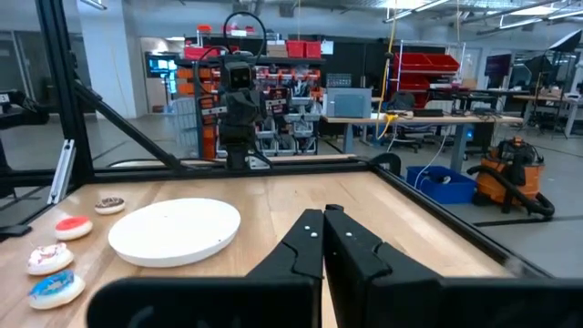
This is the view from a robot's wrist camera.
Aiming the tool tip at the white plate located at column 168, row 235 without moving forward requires 206 mm left and 211 mm down.
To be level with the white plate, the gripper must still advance 297 mm.
